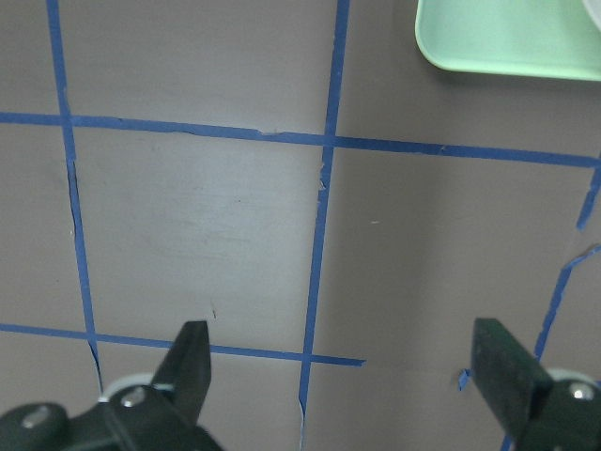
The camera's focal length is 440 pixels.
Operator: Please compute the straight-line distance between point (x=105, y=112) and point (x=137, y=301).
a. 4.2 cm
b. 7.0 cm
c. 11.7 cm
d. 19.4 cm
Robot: d
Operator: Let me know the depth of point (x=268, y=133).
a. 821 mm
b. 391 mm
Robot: b
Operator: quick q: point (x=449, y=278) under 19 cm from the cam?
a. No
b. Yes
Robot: a
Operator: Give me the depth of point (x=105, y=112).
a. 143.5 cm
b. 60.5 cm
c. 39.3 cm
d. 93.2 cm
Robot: c
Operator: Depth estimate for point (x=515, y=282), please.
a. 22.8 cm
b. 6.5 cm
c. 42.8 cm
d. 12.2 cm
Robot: c
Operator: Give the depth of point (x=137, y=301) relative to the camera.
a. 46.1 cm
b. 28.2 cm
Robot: a
